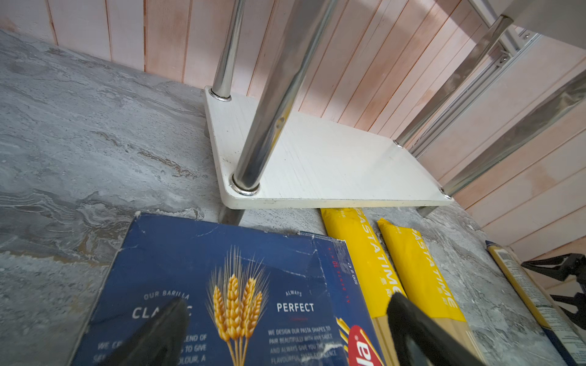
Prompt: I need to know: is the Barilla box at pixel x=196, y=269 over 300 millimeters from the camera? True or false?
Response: False.

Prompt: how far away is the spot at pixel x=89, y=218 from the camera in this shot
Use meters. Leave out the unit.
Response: 0.180

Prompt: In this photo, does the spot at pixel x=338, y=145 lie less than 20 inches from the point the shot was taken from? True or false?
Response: True.

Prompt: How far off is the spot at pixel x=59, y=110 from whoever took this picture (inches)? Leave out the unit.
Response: 9.3

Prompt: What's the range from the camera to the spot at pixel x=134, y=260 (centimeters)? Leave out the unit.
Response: 11.5

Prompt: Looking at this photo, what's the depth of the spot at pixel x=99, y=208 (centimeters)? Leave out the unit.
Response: 18.9

